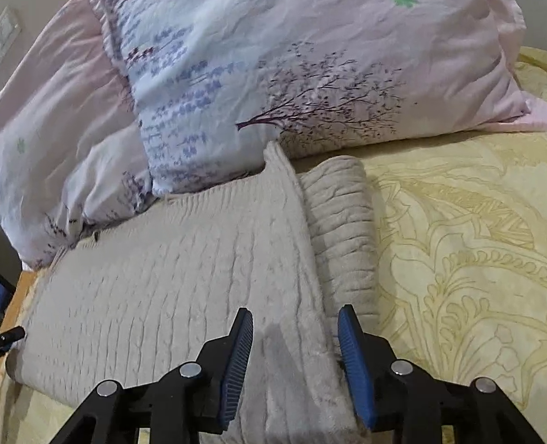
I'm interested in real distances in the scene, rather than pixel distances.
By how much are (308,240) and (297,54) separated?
14.3cm

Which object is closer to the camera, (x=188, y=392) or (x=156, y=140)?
(x=188, y=392)

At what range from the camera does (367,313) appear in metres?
0.13

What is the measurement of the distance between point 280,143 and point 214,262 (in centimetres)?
11.7

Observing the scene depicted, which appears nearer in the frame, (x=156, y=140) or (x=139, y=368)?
(x=139, y=368)

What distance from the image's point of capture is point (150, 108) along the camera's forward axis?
0.888 feet

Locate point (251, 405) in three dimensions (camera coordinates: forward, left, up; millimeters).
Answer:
(114, 12, -85)

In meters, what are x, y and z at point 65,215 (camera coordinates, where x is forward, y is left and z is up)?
(0.373, 0.337, 0.018)

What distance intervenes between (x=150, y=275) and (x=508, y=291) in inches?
10.13

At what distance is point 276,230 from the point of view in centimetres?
18.0

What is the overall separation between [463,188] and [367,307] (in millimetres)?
117

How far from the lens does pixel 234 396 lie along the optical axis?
0.08 meters

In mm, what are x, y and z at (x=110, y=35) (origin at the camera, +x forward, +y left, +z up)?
(260, 209, 237)

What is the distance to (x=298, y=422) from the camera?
0.306ft

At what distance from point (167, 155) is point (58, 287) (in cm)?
27.7

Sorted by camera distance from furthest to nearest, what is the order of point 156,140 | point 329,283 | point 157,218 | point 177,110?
point 157,218 > point 156,140 > point 177,110 > point 329,283

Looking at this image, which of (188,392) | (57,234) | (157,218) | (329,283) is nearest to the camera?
(188,392)

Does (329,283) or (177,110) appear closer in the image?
(329,283)

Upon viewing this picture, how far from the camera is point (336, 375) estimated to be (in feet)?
0.34

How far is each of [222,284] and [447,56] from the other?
23.3 centimetres

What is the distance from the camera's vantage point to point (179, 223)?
276 millimetres

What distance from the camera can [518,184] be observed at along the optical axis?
0.15 m

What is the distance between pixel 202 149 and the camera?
0.26 meters
